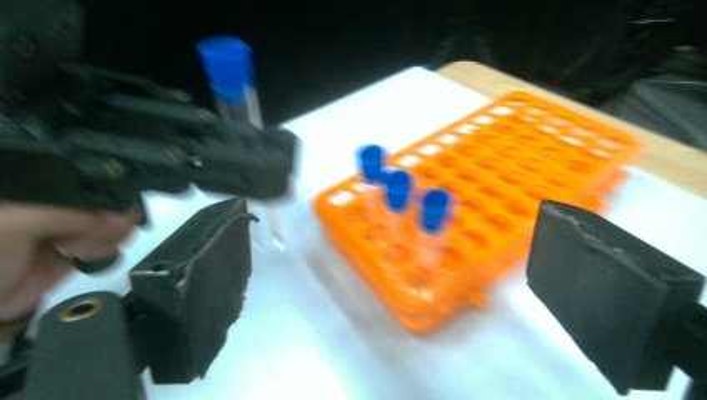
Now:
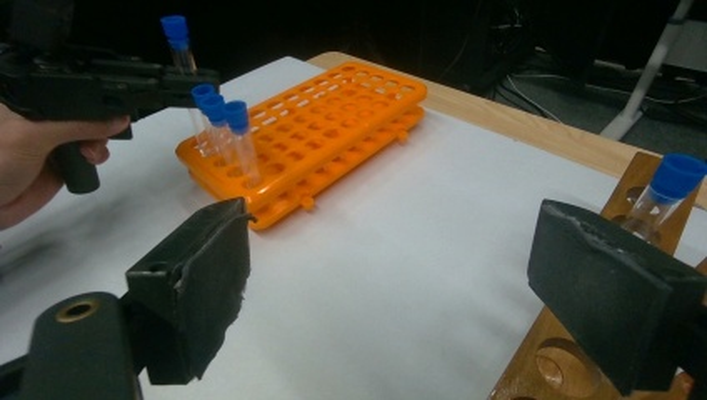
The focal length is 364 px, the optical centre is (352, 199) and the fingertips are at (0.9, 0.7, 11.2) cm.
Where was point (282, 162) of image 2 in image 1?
[456, 247]
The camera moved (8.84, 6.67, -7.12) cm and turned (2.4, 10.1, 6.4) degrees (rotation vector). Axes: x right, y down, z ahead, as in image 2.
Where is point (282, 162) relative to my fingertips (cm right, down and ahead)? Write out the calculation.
Match in image 1: (456, 247)
Lens distortion: small
Corrected for the turn = (456, 247) rotated by (-2.4, -10.1, -6.4) degrees = (395, 253)
Shift in x = 395 - 282 = 113 px
Pixels from centre = 395 - 352 = 43 px
Depth = (focal length * move right - pixels from centre * move ahead) / shift = (364 * 8.84 - 43 * (-7.12)) / 113 = (3217.76 - (-306.16)) / 113 = 3523.92 / 113 = 31.2 cm
Right of the camera = (x - centre x) * depth / focal length = (282 - 352) * 31.2 / 364 = -6.0 cm
Down from the camera = (y - centre y) * depth / focal length = (162 - 199) * 31.2 / 364 = -3.2 cm
From the fingertips = (right, down, depth) - fingertips = (-6.0, -3.2, 31.2) - (0.9, 0.7, 11.2) = (-6.9, -3.9, 20.0) cm
Is that point where the fingertips would close? no
